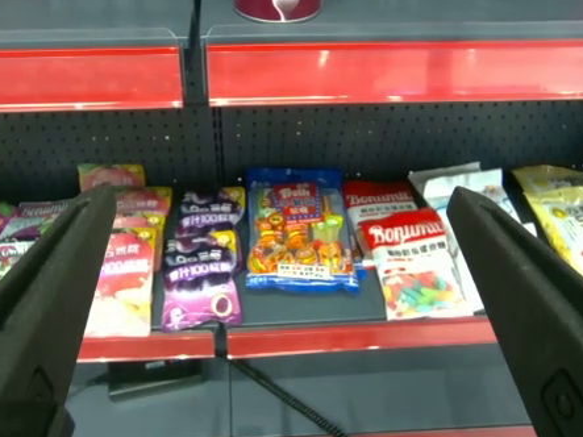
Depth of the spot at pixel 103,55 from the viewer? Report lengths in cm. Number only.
27.5

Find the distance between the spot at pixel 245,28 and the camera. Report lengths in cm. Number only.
28.9

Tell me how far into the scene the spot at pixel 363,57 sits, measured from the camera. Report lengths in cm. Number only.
29.2

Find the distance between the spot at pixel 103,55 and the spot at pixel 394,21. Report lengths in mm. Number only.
202

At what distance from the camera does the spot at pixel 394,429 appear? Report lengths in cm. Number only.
91.4

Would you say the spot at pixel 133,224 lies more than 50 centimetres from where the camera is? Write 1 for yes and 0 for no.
1

